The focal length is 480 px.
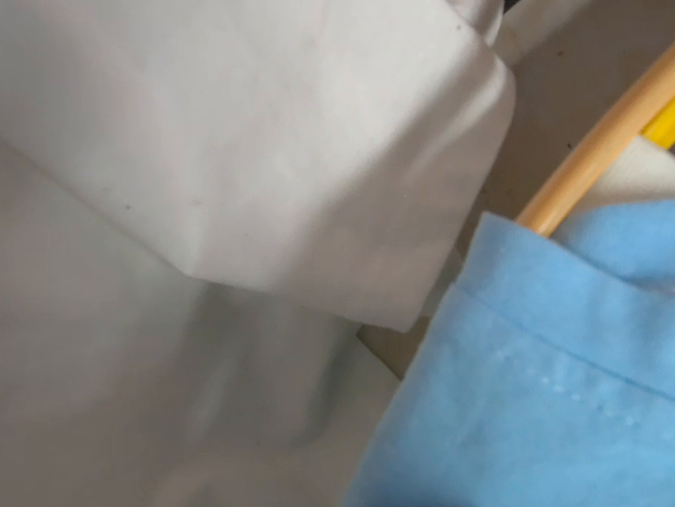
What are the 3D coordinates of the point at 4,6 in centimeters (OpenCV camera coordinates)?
(-7.5, -5.2, 11.1)

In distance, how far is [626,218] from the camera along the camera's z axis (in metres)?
0.097

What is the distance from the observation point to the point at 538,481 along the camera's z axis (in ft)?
0.272

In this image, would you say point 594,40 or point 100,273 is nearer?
point 100,273

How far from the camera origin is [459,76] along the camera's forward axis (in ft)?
0.480

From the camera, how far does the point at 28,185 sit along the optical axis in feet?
0.417

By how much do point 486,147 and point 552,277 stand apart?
64 millimetres

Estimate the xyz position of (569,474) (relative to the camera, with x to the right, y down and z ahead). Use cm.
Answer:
(4.0, 3.6, 8.2)

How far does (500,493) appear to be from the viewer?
0.276 feet

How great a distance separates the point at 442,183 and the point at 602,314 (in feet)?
0.224

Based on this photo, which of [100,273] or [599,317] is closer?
[599,317]

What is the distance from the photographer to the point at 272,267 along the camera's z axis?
0.155m

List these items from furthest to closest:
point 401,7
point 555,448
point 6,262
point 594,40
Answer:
1. point 594,40
2. point 401,7
3. point 6,262
4. point 555,448

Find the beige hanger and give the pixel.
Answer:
(603, 160)

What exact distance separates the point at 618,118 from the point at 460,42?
0.188 feet

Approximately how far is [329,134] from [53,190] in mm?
79

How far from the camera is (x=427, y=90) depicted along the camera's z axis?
145mm

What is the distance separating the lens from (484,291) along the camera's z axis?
0.310 ft
